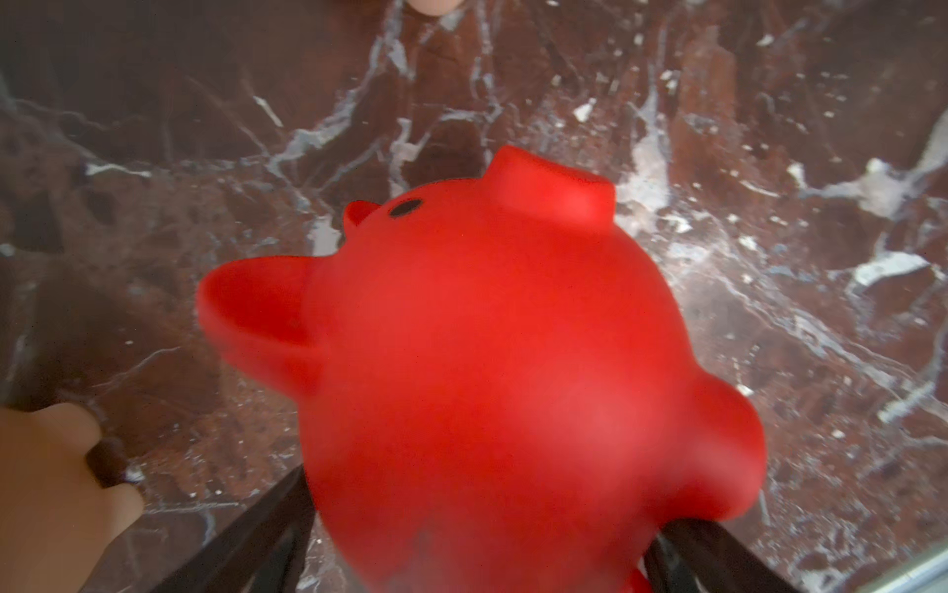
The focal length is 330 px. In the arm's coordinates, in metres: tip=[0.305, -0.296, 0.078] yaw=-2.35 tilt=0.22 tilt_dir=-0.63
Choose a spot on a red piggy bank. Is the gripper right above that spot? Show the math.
Red piggy bank: pixel (502, 359)
Going straight down, the gripper lands at: (476, 368)
Gap right in the image ≈ 0.006 m
Gap up in the image ≈ 0.049 m
Image right, in the arm's axes = (cos(yaw), sin(yaw)) = (cos(-2.35), sin(-2.35)) = (-0.703, -0.711)
Image up, in the arm's axes = (-sin(yaw), cos(yaw)) = (0.711, -0.703)
Move = gap right × image right + gap up × image up = 0.006 × (-0.703, -0.711) + 0.049 × (0.711, -0.703) = (0.031, -0.039) m
New position = tip + move = (0.305, -0.296) + (0.031, -0.039) = (0.336, -0.335) m
Length of the move = √(0.031² + (-0.039)²) = 0.050 m
Lined up (within 0.02 m)? 0.050 ≥ 0.02, so no
